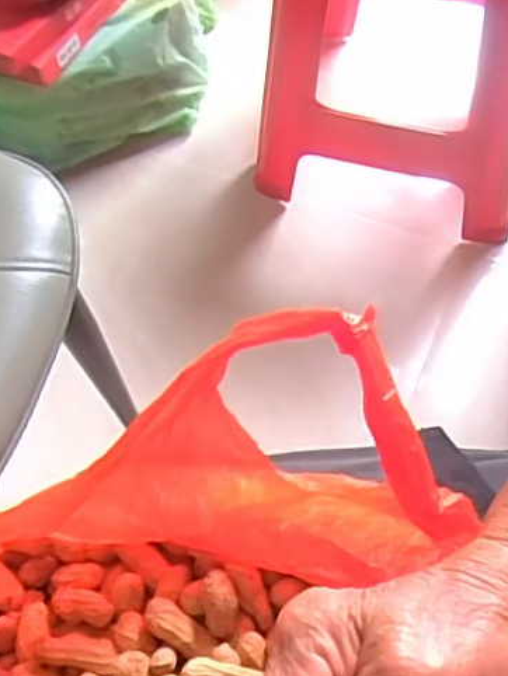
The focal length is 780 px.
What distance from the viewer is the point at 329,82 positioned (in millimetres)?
1208

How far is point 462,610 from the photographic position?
0.228 meters

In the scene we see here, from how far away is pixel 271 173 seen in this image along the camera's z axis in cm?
106.2

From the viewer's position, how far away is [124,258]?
3.354ft

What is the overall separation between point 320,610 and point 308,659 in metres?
0.014

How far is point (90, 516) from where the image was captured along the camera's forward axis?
343mm

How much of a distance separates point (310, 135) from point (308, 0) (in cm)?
16.8

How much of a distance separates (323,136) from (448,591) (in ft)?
2.626

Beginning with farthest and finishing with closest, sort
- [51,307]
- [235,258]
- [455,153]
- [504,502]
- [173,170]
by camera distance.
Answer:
1. [173,170]
2. [235,258]
3. [455,153]
4. [51,307]
5. [504,502]

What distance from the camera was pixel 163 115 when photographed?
111.8cm

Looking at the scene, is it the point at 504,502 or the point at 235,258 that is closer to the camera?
the point at 504,502

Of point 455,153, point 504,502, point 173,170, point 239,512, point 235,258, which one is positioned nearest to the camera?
point 504,502

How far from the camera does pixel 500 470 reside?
15.39 inches

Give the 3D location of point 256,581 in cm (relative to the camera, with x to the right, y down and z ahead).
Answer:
(0.2, 10.5, 34.8)

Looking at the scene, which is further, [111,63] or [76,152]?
[76,152]

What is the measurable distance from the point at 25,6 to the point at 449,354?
0.653 meters

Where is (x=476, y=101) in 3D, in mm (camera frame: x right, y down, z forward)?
(254, -271, 862)

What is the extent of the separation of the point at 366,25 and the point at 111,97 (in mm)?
443

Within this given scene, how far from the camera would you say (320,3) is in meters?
0.854

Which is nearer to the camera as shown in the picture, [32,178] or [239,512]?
[239,512]

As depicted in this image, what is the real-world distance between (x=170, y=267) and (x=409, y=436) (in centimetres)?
76.3

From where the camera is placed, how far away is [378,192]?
996 millimetres

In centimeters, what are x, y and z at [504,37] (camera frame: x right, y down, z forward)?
(26.9, -32.4, 80.3)
